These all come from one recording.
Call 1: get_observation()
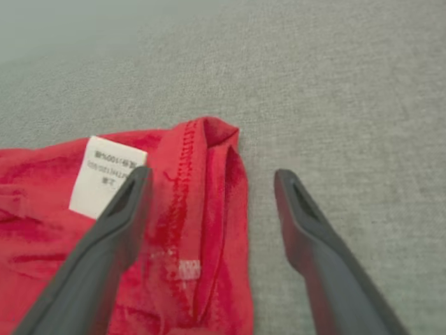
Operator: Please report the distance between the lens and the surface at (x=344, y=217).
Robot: About 0.116 metres.
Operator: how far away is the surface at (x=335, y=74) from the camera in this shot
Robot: About 0.168 metres.
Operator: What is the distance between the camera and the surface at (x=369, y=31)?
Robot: About 0.185 metres.
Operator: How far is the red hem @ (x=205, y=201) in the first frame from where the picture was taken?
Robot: About 0.123 metres.
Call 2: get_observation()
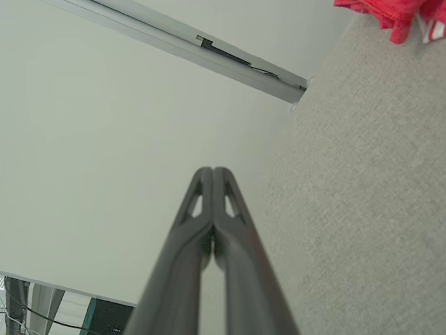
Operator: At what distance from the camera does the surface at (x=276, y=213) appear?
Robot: About 0.344 metres.
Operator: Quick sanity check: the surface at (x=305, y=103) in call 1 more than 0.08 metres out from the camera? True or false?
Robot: True.
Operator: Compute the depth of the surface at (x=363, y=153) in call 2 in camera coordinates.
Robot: About 0.243 metres.
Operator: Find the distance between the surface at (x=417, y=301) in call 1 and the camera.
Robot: About 0.095 metres.
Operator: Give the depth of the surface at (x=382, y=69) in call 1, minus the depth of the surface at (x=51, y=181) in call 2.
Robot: -0.707 metres.
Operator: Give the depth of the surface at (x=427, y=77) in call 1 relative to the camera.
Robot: About 0.148 metres.
